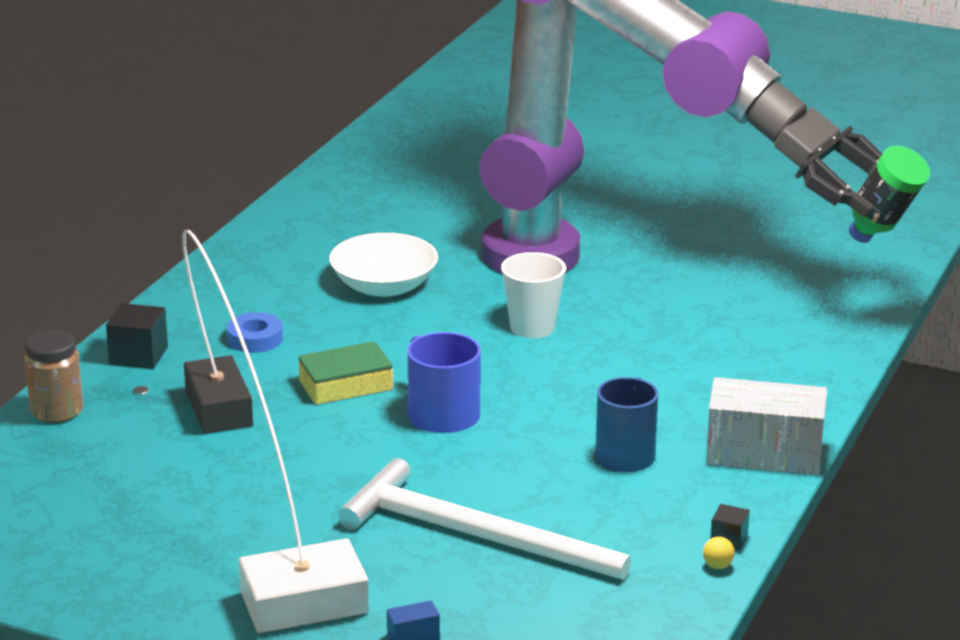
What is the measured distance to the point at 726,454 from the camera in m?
2.537

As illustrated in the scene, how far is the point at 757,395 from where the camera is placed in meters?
2.537

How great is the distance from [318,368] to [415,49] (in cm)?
284.8

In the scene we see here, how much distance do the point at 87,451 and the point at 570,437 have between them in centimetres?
54.1

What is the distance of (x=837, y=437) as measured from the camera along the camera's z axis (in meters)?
2.600

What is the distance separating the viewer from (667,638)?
2.265 meters

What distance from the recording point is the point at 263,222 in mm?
3081

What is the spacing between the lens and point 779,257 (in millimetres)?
2995

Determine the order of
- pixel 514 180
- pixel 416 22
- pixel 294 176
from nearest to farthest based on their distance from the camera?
1. pixel 514 180
2. pixel 294 176
3. pixel 416 22

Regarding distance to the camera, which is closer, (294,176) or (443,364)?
(443,364)

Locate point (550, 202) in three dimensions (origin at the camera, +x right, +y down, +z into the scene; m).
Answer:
(0.089, -0.149, 2.922)

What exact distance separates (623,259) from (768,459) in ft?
1.736

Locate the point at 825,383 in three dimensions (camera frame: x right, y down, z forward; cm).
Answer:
(40.6, 7.5, 270.7)

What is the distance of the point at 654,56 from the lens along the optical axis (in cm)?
277.0

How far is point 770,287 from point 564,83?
0.371 metres

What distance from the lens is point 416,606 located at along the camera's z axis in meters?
2.260

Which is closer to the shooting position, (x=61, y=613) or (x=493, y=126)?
(x=61, y=613)
